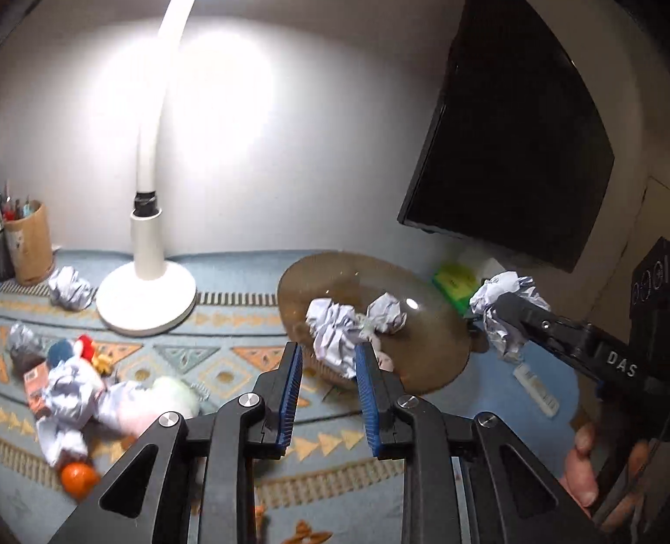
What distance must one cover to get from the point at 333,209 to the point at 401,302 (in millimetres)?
196

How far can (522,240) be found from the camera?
503 millimetres

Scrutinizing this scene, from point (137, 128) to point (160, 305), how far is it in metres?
0.264

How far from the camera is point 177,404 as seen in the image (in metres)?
0.173

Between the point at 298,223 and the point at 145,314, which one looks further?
the point at 298,223

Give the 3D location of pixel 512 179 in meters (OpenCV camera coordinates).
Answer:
(0.328, -0.173, 0.395)

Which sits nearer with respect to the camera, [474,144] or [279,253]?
[474,144]

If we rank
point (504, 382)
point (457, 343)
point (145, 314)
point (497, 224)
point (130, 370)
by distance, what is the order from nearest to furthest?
1. point (130, 370)
2. point (145, 314)
3. point (457, 343)
4. point (504, 382)
5. point (497, 224)

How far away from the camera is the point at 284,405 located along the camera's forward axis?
0.076m

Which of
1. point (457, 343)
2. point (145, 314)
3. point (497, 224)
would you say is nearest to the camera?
point (145, 314)

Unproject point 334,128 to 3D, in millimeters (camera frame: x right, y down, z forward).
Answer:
(1, -226, 376)

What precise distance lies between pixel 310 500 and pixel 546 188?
2.230 ft

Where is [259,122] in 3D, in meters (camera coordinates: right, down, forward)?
(-0.108, -0.219, 0.336)

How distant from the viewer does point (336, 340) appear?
283 mm

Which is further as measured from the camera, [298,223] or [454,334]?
[298,223]

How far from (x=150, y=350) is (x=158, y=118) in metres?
0.280

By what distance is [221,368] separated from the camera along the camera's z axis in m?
0.273

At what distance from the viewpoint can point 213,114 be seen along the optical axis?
305 millimetres

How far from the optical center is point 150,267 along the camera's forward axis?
1.043ft

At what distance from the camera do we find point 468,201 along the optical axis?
396 millimetres

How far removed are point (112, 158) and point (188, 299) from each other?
25.8cm

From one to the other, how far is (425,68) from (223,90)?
0.335m

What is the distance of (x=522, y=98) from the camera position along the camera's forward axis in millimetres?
302
